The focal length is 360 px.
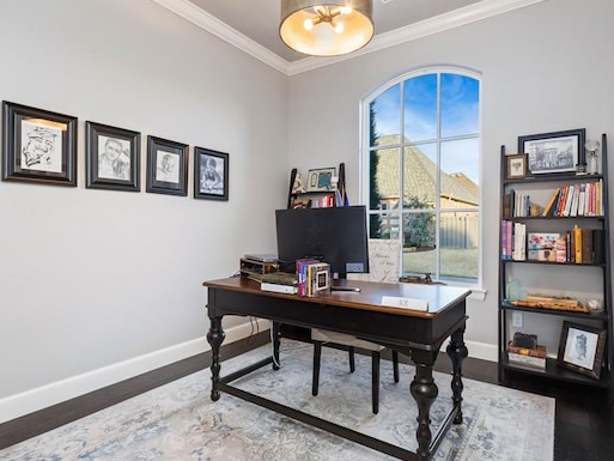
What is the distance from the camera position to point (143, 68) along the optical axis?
9.52 feet

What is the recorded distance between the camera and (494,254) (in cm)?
311

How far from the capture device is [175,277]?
3.19 m

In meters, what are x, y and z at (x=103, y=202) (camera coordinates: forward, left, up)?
(2.67, 1.49, 0.20)

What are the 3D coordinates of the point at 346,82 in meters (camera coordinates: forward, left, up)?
(3.97, -0.44, 1.65)

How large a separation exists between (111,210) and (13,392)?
127 cm

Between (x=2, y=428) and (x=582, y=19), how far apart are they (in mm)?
4795

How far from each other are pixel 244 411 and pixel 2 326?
153cm

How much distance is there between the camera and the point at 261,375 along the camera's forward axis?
9.26ft

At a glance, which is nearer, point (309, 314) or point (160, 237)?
point (309, 314)

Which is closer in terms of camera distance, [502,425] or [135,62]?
[502,425]

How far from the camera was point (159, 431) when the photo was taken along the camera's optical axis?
2079mm

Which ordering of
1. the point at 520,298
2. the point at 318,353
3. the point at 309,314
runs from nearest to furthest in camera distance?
the point at 309,314 < the point at 318,353 < the point at 520,298

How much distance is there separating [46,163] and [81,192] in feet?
0.92

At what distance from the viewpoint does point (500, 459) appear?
5.87ft

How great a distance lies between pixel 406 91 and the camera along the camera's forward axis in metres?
3.71

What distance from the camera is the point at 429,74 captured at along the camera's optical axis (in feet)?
11.7

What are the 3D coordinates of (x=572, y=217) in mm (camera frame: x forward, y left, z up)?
(2606, -1946, 98)

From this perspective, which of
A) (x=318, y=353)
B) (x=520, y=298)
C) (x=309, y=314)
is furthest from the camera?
(x=520, y=298)

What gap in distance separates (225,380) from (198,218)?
1508mm

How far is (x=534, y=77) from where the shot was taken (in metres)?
2.93

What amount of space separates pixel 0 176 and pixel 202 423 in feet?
6.19

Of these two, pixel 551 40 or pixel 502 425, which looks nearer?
pixel 502 425
